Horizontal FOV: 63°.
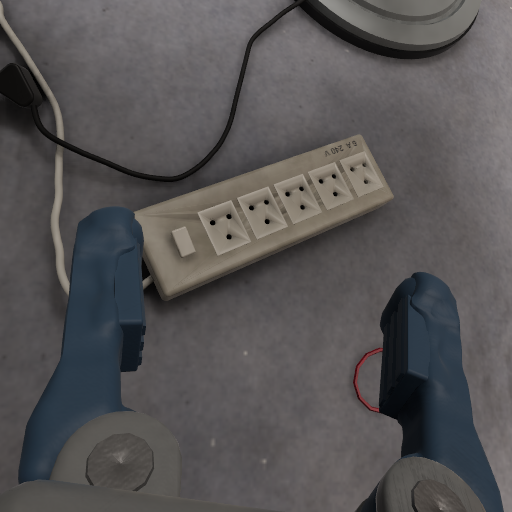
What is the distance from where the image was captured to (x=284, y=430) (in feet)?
1.42

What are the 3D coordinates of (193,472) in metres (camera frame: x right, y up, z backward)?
(-0.060, -0.208, -0.399)

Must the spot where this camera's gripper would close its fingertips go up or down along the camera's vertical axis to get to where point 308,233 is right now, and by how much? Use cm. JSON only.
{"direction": "up", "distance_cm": 2.9}

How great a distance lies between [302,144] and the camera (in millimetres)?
527

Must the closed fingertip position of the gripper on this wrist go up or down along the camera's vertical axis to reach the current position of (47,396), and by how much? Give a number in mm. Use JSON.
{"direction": "down", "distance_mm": 19}

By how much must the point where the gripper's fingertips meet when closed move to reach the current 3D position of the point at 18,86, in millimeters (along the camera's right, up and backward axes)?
(-232, 167, -277)

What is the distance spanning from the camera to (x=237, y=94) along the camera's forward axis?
510 mm

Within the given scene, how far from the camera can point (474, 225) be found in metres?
0.58

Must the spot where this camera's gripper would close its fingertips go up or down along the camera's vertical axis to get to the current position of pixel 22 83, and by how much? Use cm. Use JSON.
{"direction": "up", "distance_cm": 17.0}

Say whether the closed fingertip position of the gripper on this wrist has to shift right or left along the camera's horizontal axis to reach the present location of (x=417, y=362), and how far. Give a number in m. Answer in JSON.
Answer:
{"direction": "right", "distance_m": 0.032}

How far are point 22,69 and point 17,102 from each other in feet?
0.11

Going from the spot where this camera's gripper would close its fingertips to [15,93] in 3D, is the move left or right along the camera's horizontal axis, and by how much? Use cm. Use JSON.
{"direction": "left", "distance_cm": 23.6}

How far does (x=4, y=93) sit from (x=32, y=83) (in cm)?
2.9

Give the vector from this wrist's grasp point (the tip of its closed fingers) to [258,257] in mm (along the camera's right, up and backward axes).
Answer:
(-1, 2, -314)

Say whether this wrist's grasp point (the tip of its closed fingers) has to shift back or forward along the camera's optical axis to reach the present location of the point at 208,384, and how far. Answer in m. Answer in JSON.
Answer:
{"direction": "forward", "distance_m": 0.300}

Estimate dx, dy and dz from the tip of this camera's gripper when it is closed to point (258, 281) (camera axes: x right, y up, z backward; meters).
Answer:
(-0.001, -0.025, -0.342)

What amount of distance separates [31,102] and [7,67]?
0.04 meters

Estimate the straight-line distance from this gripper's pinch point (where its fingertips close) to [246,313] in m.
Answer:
0.34

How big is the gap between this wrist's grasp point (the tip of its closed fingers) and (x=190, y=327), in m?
0.32

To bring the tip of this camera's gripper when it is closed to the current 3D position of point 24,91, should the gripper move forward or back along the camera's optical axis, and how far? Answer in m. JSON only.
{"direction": "forward", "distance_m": 0.279}
